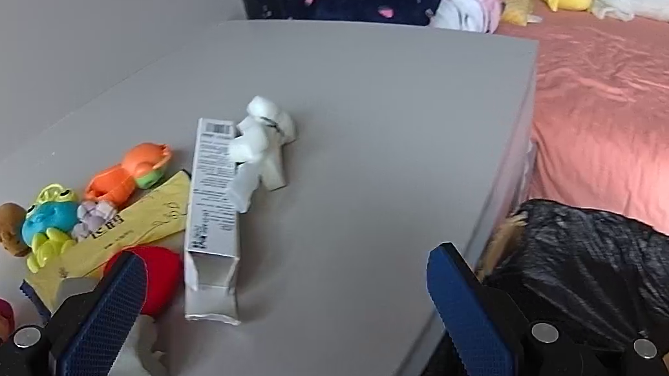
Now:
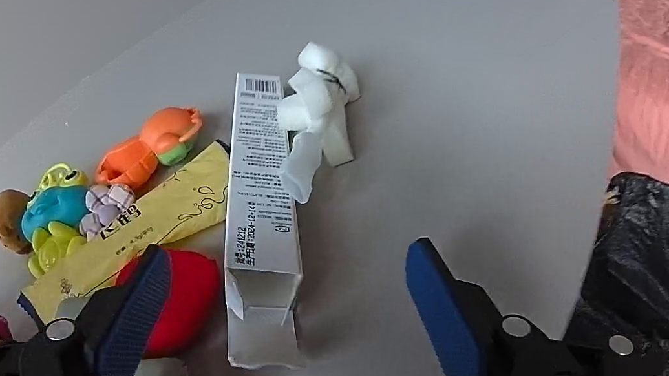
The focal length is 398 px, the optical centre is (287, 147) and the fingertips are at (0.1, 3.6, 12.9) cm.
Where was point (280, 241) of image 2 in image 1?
[224, 236]
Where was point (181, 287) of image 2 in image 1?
[153, 273]
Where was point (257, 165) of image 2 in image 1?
[211, 185]
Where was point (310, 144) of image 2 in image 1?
[250, 172]
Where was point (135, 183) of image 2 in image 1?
[118, 200]
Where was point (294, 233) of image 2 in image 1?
[235, 232]
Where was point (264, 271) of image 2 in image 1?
[212, 254]
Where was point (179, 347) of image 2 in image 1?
[151, 312]
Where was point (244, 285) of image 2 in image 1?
[199, 266]
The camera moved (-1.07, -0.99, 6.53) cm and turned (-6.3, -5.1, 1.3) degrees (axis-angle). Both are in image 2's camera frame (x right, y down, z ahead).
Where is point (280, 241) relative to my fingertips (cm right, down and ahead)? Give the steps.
In image 1: (224, 236)
Lens distortion: small
Corrected for the turn = (224, 236) rotated by (6.3, 5.1, -1.3) degrees = (262, 191)
Disparity in y = 191 - 241 = -50 px
Pixels from centre = 191 - 147 = 44 px
Depth = (focal length · move down - pixels from centre · move ahead) / disparity = (398 · (-0.99) - 44 · 6.53) / (-50) = (-394.02 - 287.32) / (-50) = -681.34 / (-50) = 13.6 cm
Right of the camera = (x - centre x) · depth / focal length = (280 - 287) · 13.6 / 398 = -0.2 cm
Down from the camera = (y - centre y) · depth / focal length = (241 - 147) · 13.6 / 398 = 3.2 cm
Offset = (right, down, depth) - fingertips = (-0.2, 3.2, 13.6) - (0.1, 3.6, 12.9) = (-0.3, -0.4, 0.7) cm
Would the fingertips close on that exact spot? maybe
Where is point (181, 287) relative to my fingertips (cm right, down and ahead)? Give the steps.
In image 1: (153, 273)
Lens distortion: noticeable, but triangulation still works here
Corrected for the turn = (153, 273) rotated by (6.3, 5.1, -1.3) degrees = (197, 226)
Disparity in y = 226 - 287 = -61 px
Pixels from centre = 226 - 147 = 79 px
Depth = (focal length · move down - pixels from centre · move ahead) / disparity = (398 · (-0.99) - 79 · 6.53) / (-61) = (-394.02 - 515.87) / (-61) = -909.89 / (-61) = 14.9 cm
Right of the camera ≈ -4.3 cm
Down from the camera ≈ 5.6 cm
Offset = (right, down, depth) - fingertips = (-4.3, 5.6, 14.9) - (0.1, 3.6, 12.9) = (-4.4, 2.0, 2.0) cm
Would the fingertips close on that exact spot? no
